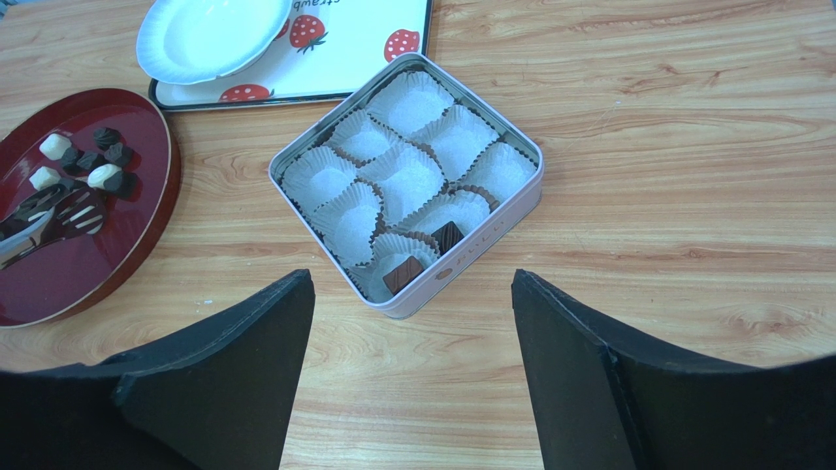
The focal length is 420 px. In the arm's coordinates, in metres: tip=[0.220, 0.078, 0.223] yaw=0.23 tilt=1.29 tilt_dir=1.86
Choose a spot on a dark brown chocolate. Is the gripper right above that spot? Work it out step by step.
Dark brown chocolate: pixel (401, 271)
Going straight down, the gripper lands at: (469, 354)
Gap right in the picture ≈ -0.050 m
Gap up in the picture ≈ 0.066 m
Picture right, in the arm's axes = (cos(yaw), sin(yaw)) = (cos(0.23), sin(0.23)) = (0.974, 0.228)
Picture up, in the arm's axes = (-sin(yaw), cos(yaw)) = (-0.228, 0.974)
Move = gap right × picture right + gap up × picture up = -0.050 × (0.974, 0.228) + 0.066 × (-0.228, 0.974) = (-0.064, 0.053) m
Goal = tip + move = (0.220, 0.078) + (-0.064, 0.053) = (0.156, 0.131) m
Distance to move = √((-0.064)² + 0.053²) = 0.083 m
Lined up (within 0.02 m)? 0.083 ≥ 0.02, so no
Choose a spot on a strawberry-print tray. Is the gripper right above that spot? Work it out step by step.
Strawberry-print tray: pixel (343, 36)
Going straight down, the gripper lands at: (469, 354)
Gap right in the picture ≈ -0.128 m
Gap up in the picture ≈ 0.367 m
Picture right, in the arm's axes = (cos(yaw), sin(yaw)) = (cos(0.23), sin(0.23)) = (0.974, 0.228)
Picture up, in the arm's axes = (-sin(yaw), cos(yaw)) = (-0.228, 0.974)
Move = gap right × picture right + gap up × picture up = -0.128 × (0.974, 0.228) + 0.367 × (-0.228, 0.974) = (-0.208, 0.328) m
Goal = tip + move = (0.220, 0.078) + (-0.208, 0.328) = (0.012, 0.406) m
Distance to move = √((-0.208)² + 0.328²) = 0.388 m
Lined up (within 0.02 m)? 0.388 ≥ 0.02, so no
